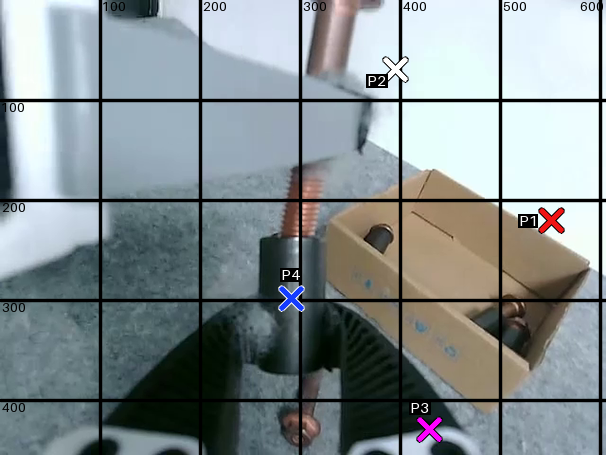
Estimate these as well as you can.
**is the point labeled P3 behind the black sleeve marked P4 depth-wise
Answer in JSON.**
{"result": false}

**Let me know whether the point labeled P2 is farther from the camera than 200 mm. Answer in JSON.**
{"result": true}

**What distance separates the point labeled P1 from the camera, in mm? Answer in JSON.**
{"result_mm": 438}

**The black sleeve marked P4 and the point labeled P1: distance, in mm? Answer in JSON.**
{"result_mm": 410}

